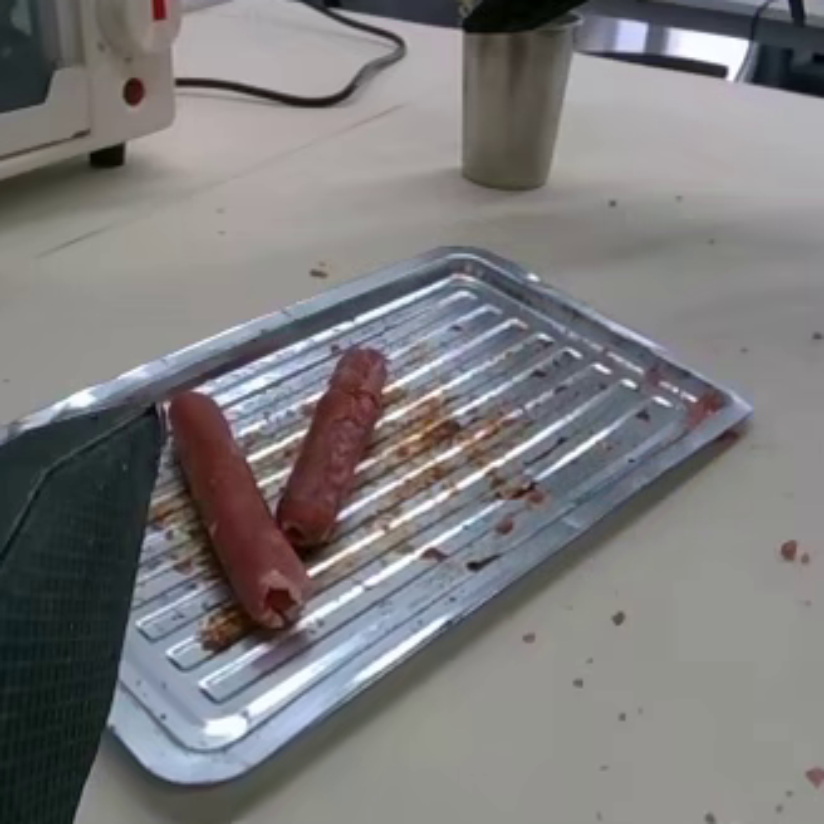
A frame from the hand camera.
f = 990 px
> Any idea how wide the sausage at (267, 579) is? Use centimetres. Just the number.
1.6
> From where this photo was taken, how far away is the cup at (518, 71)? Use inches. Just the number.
18.7
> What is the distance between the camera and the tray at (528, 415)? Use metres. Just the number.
0.319
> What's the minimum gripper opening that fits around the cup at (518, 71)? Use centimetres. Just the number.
4.9
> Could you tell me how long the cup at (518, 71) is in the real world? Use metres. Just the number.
0.080
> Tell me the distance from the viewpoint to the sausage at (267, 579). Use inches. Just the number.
9.2
